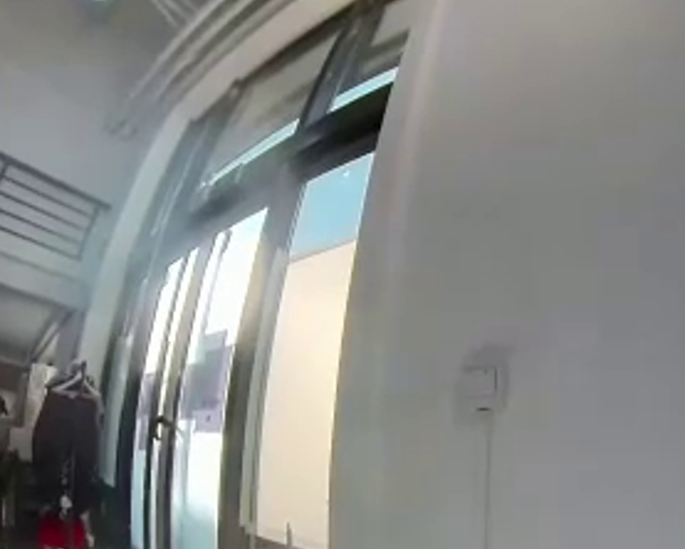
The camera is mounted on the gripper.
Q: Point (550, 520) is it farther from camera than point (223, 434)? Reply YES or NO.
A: NO
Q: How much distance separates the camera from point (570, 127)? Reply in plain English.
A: Point (570, 127) sits about 29.7in away.
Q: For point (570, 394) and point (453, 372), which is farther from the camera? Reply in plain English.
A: The farther one is point (453, 372).
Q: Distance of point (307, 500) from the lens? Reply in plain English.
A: 48.7in or so.
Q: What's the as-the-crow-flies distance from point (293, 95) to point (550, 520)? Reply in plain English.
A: Estimated: 121.7in.
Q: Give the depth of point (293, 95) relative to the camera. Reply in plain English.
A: 115.4in from the camera.
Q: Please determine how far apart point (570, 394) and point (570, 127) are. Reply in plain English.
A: 24.2in
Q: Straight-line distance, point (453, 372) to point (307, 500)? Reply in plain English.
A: The distance is about 34.8in.
